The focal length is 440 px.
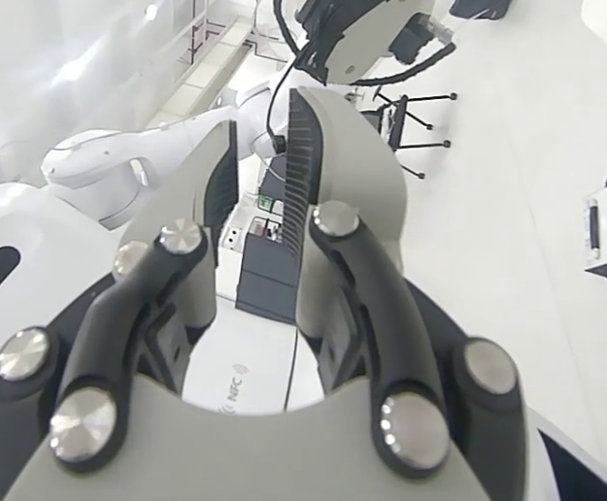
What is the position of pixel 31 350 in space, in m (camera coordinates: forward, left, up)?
(0.075, 0.045, -0.016)

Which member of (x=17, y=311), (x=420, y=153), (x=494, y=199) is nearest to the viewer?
(x=17, y=311)

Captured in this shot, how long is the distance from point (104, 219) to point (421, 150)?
382.3 centimetres

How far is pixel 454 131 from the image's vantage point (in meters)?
3.248

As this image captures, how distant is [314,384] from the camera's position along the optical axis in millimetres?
392

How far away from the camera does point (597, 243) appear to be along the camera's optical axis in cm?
145.9

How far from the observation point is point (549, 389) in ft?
5.752

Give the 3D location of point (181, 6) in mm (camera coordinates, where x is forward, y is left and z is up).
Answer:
(6676, 2160, 4294)

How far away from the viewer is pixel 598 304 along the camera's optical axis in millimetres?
1560

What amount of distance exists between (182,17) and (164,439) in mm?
8239

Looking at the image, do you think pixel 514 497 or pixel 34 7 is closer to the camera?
pixel 514 497

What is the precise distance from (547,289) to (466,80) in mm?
1938

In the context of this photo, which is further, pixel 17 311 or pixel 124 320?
pixel 17 311

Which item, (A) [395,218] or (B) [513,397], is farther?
(A) [395,218]

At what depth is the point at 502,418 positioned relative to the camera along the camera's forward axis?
7.9cm

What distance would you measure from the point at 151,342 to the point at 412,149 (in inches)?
170.90

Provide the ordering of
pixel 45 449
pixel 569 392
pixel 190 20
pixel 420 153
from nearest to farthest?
pixel 45 449 → pixel 569 392 → pixel 420 153 → pixel 190 20

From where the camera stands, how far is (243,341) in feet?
1.304

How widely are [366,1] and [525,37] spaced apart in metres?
2.687

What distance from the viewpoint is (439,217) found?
321.7 centimetres

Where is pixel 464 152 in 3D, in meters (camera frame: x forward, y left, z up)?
(2.950, -1.068, 0.675)

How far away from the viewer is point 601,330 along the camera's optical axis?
5.057 feet

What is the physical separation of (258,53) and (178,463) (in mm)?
8604
